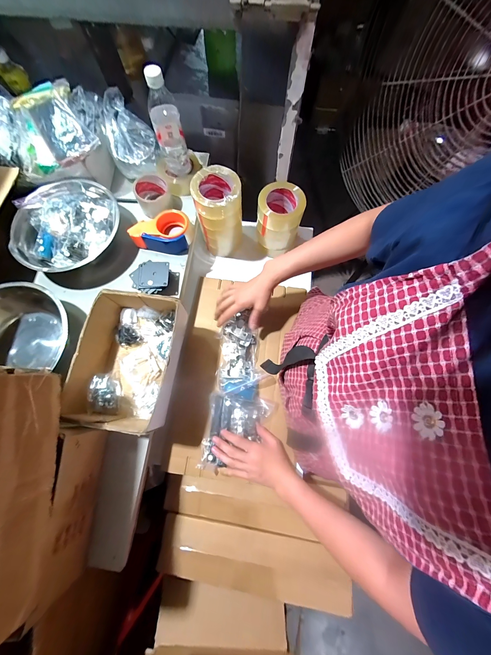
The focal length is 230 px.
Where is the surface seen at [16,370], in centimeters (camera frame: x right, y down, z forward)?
(-30.3, 5.7, 30.6)

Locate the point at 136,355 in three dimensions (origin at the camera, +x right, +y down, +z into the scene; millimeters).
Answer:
(-239, 62, 508)

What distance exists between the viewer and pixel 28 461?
0.993 feet

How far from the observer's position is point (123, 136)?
58.7 centimetres

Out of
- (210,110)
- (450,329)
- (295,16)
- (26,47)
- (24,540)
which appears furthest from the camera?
(26,47)

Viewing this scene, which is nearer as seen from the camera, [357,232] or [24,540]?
[24,540]

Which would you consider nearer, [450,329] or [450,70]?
[450,329]

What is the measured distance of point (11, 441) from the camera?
0.932ft

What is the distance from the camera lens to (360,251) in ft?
1.456

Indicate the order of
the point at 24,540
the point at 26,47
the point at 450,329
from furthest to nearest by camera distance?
the point at 26,47, the point at 24,540, the point at 450,329

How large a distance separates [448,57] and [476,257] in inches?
22.67

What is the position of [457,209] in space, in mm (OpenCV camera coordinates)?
(191, -106, 208)

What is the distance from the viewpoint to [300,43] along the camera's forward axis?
43.6 centimetres

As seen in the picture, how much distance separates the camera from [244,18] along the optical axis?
16.69 inches

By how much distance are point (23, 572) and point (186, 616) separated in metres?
0.479

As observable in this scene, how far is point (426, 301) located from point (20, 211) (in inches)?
32.21

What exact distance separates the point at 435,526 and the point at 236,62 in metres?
1.046

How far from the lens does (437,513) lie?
0.586ft

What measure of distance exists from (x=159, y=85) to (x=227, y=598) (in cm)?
117.2

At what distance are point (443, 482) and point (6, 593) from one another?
1.594 ft

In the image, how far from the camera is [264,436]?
524 mm

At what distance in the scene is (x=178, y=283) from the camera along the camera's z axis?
1.885 ft

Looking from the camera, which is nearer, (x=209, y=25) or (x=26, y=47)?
(x=209, y=25)
